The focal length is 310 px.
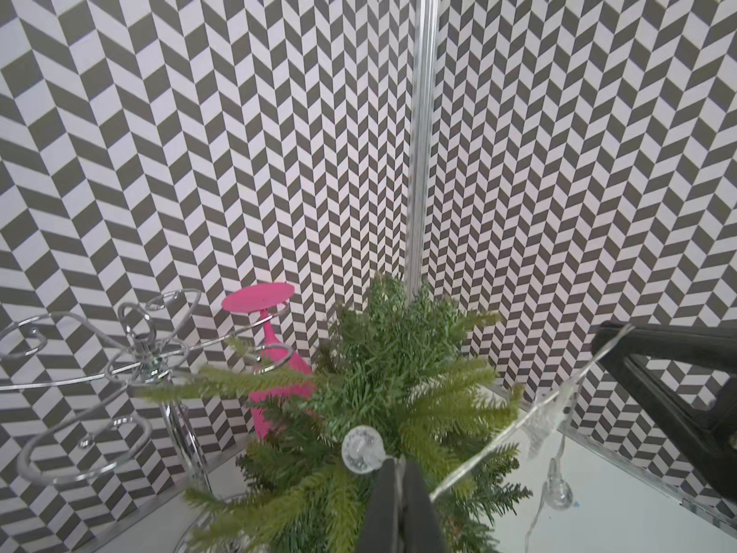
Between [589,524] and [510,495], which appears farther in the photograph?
[589,524]

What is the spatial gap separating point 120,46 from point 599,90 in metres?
0.590

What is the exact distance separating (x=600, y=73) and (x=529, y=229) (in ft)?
0.756

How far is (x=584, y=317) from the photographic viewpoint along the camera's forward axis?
21.43 inches

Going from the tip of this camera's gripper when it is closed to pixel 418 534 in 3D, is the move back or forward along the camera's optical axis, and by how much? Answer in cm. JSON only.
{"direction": "back", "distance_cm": 3.4}

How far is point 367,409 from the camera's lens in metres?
0.225

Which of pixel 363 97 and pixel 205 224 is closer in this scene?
pixel 205 224

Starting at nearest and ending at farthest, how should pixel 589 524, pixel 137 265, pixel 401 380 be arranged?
pixel 401 380 → pixel 137 265 → pixel 589 524

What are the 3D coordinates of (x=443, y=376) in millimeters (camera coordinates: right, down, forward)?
(56, 69, 226)

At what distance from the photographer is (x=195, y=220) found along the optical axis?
1.370ft

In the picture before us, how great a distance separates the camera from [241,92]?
403 millimetres

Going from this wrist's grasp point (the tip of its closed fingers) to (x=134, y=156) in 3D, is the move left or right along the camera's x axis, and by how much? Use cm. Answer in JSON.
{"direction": "left", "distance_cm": 26.5}

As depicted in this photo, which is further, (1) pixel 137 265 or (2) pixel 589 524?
(2) pixel 589 524

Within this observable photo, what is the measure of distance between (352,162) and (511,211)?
306mm

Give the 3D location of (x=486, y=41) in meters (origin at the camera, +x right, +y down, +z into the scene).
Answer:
(0.196, -0.365, 0.516)

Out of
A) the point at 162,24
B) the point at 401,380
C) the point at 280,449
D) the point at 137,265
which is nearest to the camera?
the point at 401,380

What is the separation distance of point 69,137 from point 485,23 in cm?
58.7

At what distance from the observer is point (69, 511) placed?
412 mm

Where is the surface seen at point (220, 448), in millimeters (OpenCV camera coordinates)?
(-259, 282, 541)

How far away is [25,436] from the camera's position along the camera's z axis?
0.357 m

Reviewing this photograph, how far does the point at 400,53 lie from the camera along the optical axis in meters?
0.551

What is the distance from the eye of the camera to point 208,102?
383 mm

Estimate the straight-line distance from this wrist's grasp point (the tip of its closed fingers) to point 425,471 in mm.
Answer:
121

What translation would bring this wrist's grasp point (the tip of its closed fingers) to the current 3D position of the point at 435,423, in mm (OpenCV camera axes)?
(44, 39, 109)

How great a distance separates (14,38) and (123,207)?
148 mm

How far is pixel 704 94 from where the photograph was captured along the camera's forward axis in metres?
0.374

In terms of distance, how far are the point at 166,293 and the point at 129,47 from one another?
0.262 m
